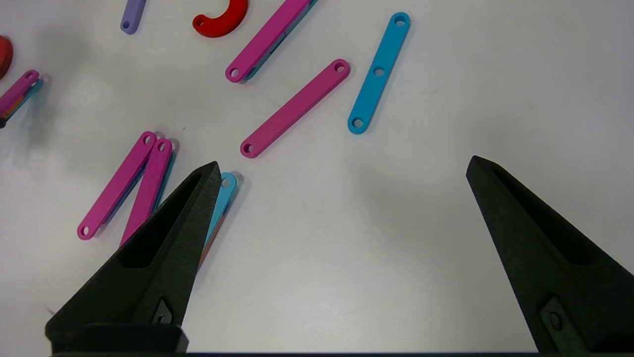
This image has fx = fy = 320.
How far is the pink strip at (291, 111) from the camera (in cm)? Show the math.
True size ≈ 12.8 cm
Opposite edges: (243, 155), (347, 62)
Size in pixels = √((347 - 243)² + (155 - 62)²) = 140 px
Distance = focal length × true size / size in pixels = 320 × 12.8 / 140 = 29.3 cm
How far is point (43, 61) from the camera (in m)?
0.40
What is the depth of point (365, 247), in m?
0.27
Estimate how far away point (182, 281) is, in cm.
8.9
